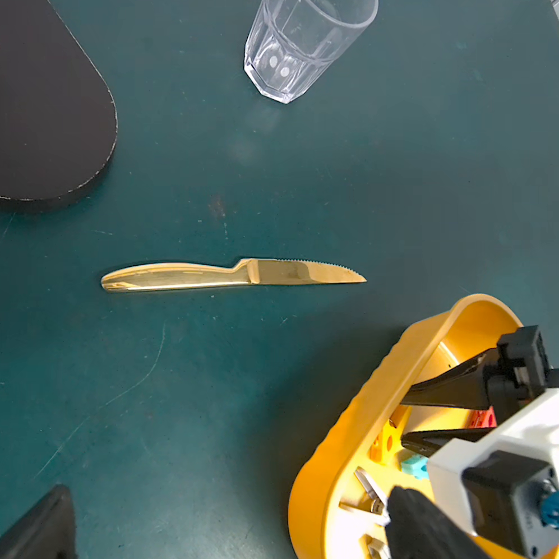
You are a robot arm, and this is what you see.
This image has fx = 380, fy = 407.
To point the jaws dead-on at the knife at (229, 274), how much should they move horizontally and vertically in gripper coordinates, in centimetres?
It's 0.6 centimetres to the left and 2.3 centimetres down.
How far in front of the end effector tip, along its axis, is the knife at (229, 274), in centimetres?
19.6 centimetres ahead.
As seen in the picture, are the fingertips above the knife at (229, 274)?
Nope.
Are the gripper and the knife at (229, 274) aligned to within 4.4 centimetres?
Yep
